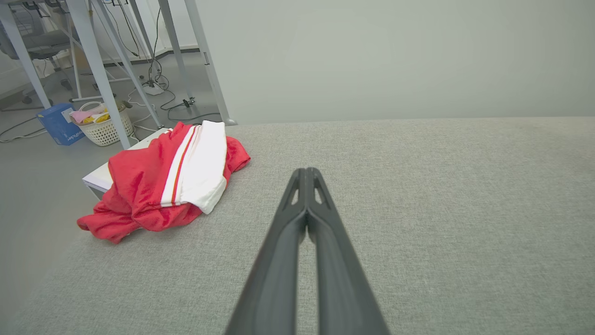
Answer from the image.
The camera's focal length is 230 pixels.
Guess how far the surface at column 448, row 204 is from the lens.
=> Approx. 25.8 cm.
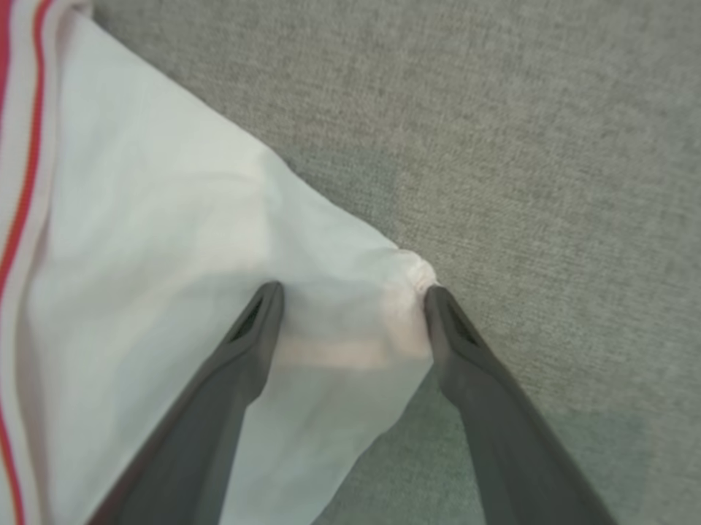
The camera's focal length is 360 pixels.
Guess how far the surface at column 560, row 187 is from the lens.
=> Approx. 9.2 cm.
